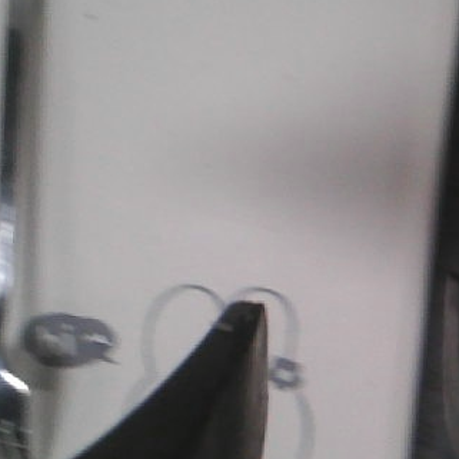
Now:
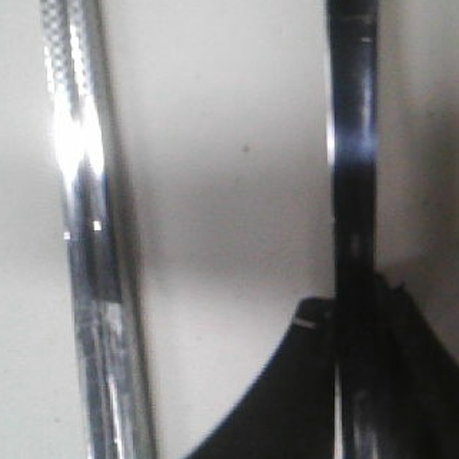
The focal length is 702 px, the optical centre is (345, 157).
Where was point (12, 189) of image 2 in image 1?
[146, 103]
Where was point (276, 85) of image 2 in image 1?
[299, 36]
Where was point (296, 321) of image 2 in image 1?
on the gripper
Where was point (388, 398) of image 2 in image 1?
on the gripper
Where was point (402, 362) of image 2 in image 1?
on the gripper
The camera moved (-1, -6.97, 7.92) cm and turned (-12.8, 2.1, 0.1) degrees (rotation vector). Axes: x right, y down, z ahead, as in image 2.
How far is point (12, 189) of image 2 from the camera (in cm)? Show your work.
Same point in image 1: (146, 103)
Lens distortion: small
Corrected for the turn = (146, 103) rotated by (12.8, -2.1, -0.1) degrees = (108, -62)
Parallax in y = -62 − 189 = -251 px
Pixels from centre = -62 − 157 = -219 px
Depth = (focal length × move down − pixels from centre × move ahead) / parallax = (702 × (-6.97) − (-219) × 7.92) / (-251) = (-4892.94 − (-1734.48)) / (-251) = -3158.46 / (-251) = 12.6 cm
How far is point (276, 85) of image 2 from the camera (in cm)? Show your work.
Same point in image 1: (299, 36)
Lens distortion: small
Corrected for the turn = (299, 36) rotated by (12.8, -2.1, -0.1) degrees = (269, -136)
Parallax in y = -136 − 85 = -221 px
Pixels from centre = -136 − 157 = -293 px
Depth = (focal length × move down − pixels from centre × move ahead) / parallax = (702 × (-6.97) − (-293) × 7.92) / (-221) = (-4892.94 − (-2320.56)) / (-221) = -2572.38 / (-221) = 11.6 cm
